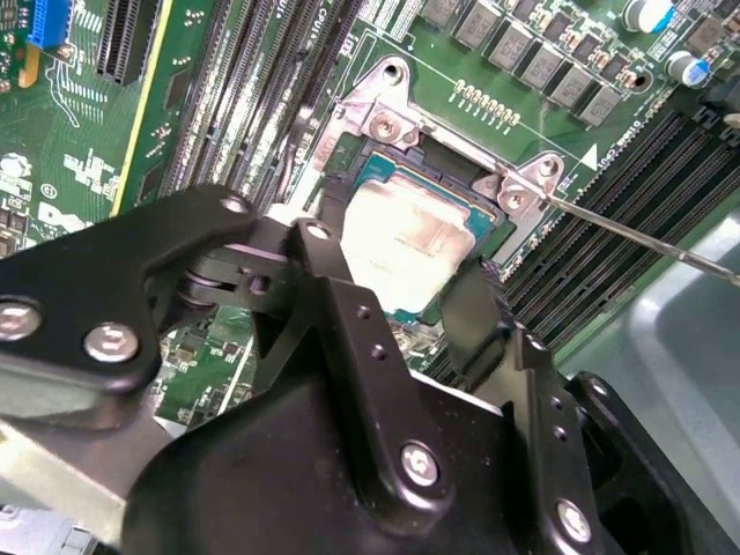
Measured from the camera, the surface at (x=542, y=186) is 14.4 centimetres away.
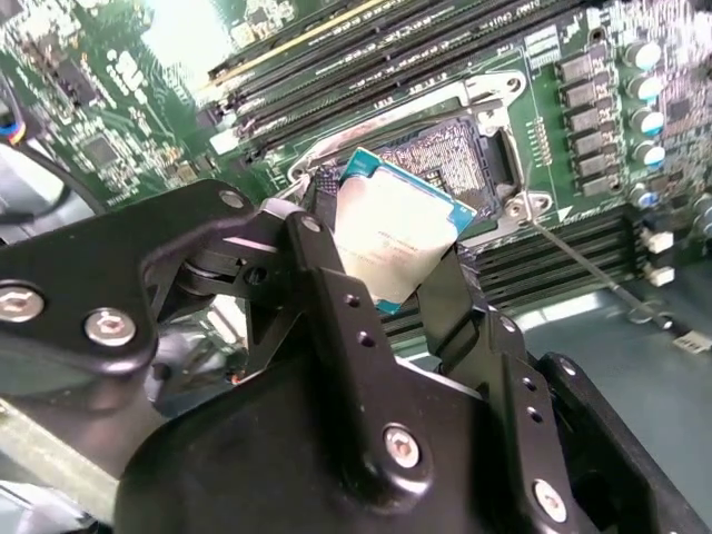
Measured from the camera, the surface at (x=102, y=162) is 19.3 centimetres away.
